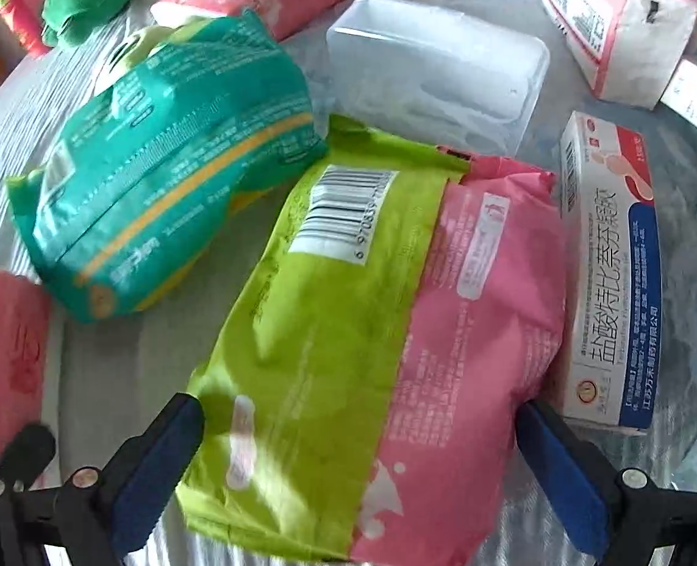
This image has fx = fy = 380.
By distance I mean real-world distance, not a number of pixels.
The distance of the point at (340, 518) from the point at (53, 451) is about 133 mm.
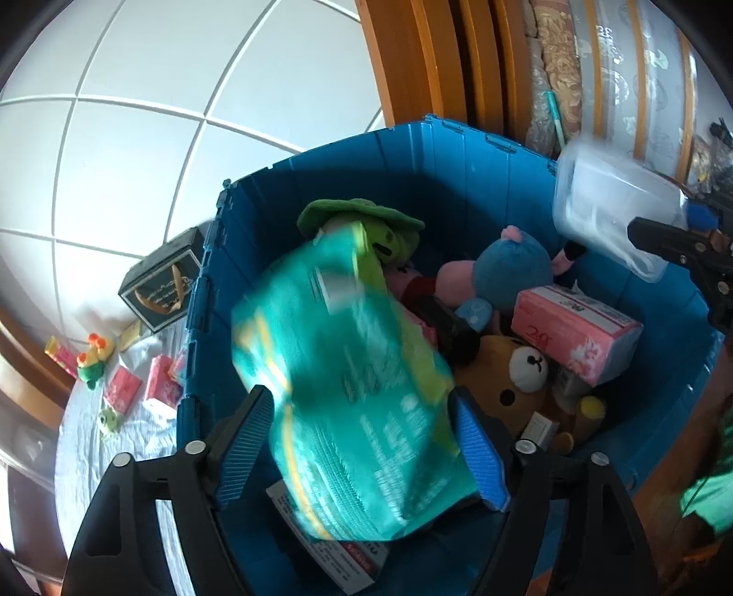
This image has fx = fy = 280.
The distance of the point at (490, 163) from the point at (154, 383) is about 688 mm.
